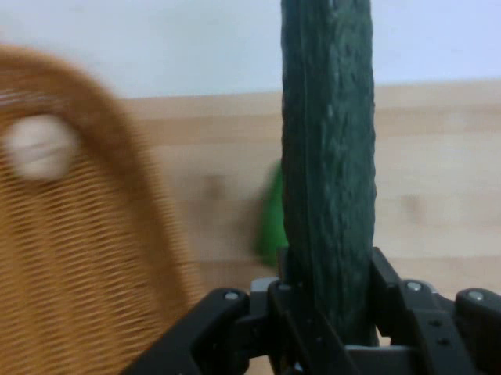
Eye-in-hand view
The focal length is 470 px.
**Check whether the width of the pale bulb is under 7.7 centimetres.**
Yes.

